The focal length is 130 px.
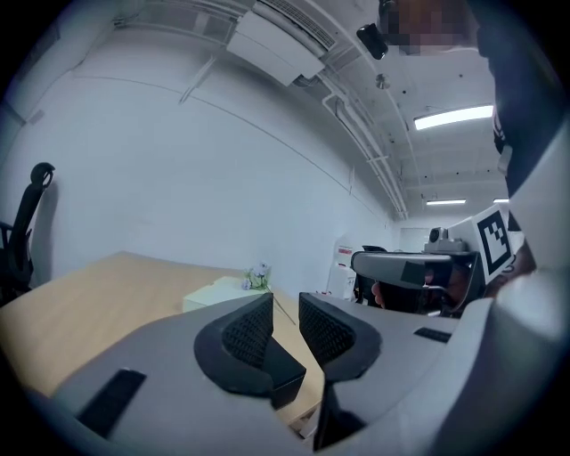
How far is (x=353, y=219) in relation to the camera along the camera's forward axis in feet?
7.459

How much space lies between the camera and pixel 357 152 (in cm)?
256.4

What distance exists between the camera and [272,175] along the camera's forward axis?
1.280 m

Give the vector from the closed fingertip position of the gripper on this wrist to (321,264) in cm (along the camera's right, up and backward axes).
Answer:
(46.5, -45.3, -162.3)

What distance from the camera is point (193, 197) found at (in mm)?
860

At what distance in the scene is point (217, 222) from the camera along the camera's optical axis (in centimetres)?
97.3

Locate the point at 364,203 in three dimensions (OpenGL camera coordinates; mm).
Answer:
(1689, 511, -2613)

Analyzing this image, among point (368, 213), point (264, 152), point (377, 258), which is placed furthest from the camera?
point (368, 213)

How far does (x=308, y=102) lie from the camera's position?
164.6 cm

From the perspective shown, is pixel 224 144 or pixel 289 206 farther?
pixel 289 206

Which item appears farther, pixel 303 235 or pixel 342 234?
pixel 342 234

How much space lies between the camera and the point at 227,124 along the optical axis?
3.219 ft

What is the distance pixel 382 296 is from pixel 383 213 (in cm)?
447.8

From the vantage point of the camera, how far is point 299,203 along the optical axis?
149.5 cm

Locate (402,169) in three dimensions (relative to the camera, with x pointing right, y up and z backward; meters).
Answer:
(3.450, 1.716, -3.065)

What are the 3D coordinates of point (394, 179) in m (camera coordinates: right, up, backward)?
(2.289, 1.015, -2.300)

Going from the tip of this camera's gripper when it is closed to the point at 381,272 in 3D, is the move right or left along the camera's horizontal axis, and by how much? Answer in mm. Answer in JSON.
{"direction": "right", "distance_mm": 84}

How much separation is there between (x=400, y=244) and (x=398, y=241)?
15.2cm

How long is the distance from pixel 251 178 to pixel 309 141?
3.527ft

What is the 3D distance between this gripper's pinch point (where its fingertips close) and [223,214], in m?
1.032

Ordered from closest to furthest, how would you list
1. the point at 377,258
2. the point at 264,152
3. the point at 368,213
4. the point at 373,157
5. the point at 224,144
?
the point at 377,258, the point at 224,144, the point at 264,152, the point at 373,157, the point at 368,213

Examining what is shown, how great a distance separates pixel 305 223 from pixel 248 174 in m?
0.820

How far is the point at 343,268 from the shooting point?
1694 millimetres

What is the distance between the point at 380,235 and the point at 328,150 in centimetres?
290.2

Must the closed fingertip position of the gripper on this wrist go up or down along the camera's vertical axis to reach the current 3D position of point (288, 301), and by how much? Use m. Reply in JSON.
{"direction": "down", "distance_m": 0.311}

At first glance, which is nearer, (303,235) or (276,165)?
(276,165)

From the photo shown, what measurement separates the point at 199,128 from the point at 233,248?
1046 mm
